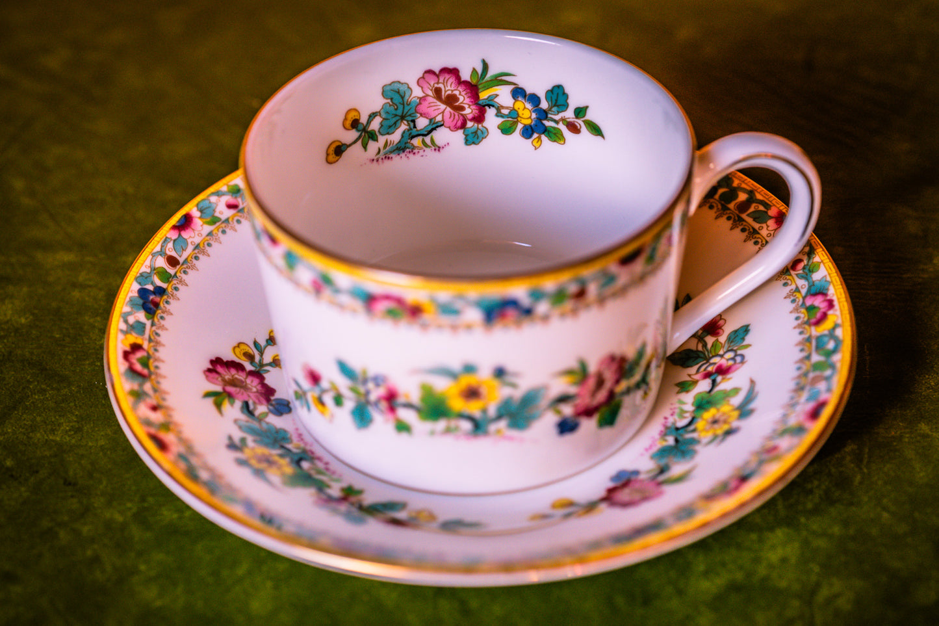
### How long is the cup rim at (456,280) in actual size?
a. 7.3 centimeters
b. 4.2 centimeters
a

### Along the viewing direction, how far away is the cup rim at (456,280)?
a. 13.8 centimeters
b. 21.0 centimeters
b

